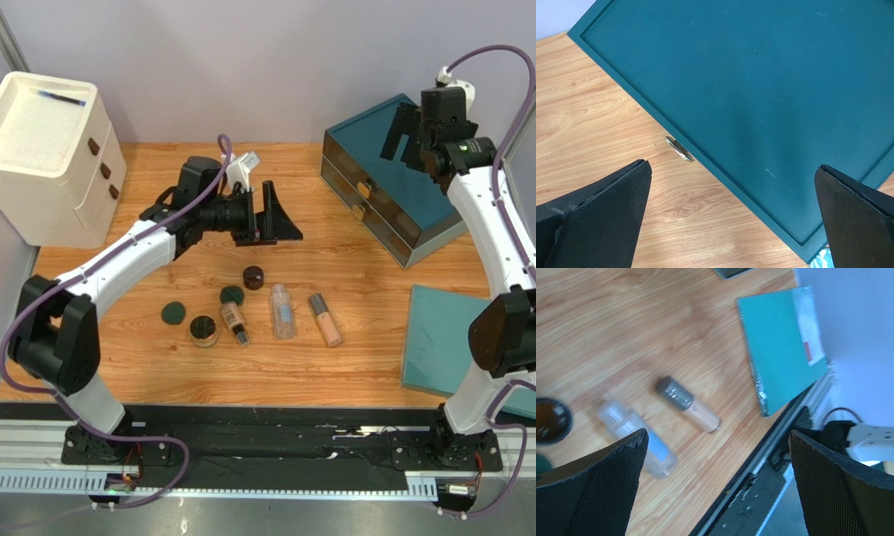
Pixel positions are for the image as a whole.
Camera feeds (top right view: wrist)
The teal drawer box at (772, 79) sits 0.259 m from the camera.
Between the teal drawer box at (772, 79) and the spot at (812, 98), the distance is 0.041 m.
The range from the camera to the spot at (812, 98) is 0.251 m.
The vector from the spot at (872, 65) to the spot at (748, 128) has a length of 0.128 m.
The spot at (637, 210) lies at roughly 0.132 m from the camera.
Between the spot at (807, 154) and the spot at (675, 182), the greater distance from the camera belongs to the spot at (675, 182).
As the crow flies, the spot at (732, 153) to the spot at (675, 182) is 0.192 m.
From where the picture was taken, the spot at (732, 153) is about 0.260 m away.
